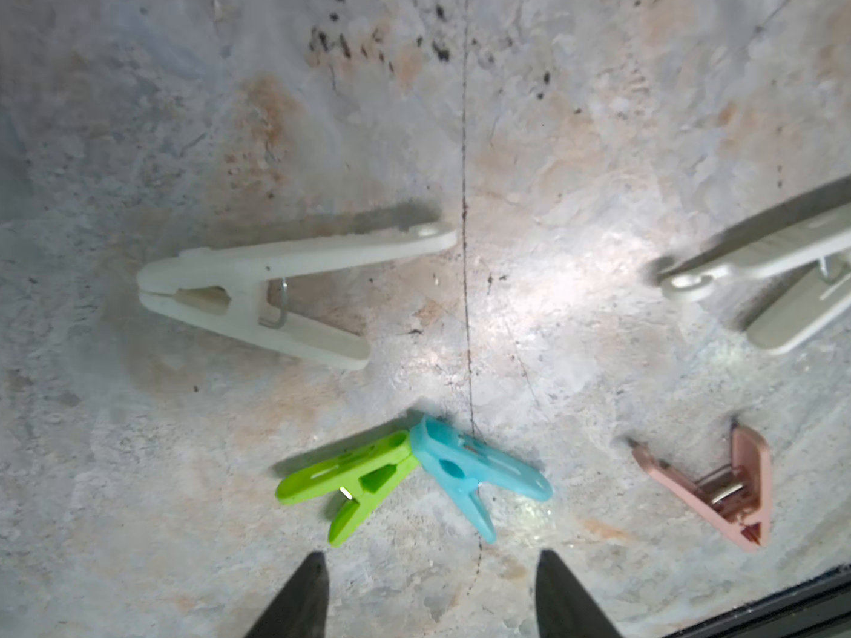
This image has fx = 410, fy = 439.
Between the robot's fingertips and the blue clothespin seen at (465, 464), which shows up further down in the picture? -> The robot's fingertips are further down in the picture.
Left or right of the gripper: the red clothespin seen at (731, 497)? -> Relative to the gripper, the red clothespin seen at (731, 497) is on the right.
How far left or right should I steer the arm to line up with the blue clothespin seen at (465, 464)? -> The sideways correction needed to align the end effector with the blue clothespin seen at (465, 464) is 1.1cm to the right.
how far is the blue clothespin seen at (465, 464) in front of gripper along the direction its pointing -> The approach-axis offset between the TCP and the blue clothespin seen at (465, 464) is 4.1cm.
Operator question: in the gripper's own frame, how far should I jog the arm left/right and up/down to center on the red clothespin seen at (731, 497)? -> The in-plane displacement from the gripper axis to the red clothespin seen at (731, 497) amounts to 12.2cm to the right and 4.0cm down.
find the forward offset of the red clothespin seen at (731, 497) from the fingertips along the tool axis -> The forward distance from the fingertips along the gripper's pointing direction to the red clothespin seen at (731, 497) is 5.7cm.
